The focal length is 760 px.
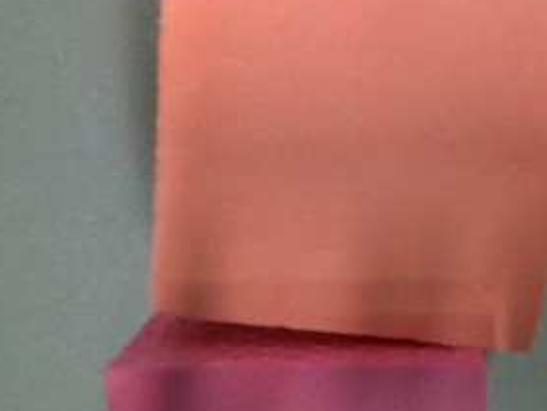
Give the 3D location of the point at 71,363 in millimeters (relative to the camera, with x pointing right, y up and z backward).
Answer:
(-52, -41, -205)

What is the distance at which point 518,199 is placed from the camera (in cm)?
10.3

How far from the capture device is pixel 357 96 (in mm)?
99

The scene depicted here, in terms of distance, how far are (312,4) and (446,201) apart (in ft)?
0.11

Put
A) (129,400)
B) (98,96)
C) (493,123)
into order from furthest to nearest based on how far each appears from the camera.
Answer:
(98,96) → (129,400) → (493,123)

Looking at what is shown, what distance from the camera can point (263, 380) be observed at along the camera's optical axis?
11.9cm

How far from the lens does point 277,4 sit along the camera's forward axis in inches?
3.77

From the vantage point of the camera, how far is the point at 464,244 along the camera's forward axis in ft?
0.35

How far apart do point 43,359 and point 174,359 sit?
97 millimetres

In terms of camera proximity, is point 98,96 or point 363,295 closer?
point 363,295

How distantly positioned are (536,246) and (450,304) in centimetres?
1.5

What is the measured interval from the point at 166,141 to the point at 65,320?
10.9 cm

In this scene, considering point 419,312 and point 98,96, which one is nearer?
point 419,312

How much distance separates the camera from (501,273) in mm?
108

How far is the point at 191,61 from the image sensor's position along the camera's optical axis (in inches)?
3.92

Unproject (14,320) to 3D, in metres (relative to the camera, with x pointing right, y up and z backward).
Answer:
(-0.065, -0.029, -0.201)

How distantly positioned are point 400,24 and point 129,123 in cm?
9.4

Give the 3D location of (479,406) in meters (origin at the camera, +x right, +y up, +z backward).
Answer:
(0.033, -0.032, -0.118)

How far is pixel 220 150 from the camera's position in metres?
0.10

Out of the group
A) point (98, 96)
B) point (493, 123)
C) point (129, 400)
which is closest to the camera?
point (493, 123)

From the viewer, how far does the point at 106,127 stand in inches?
6.95

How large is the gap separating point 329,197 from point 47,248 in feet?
0.35
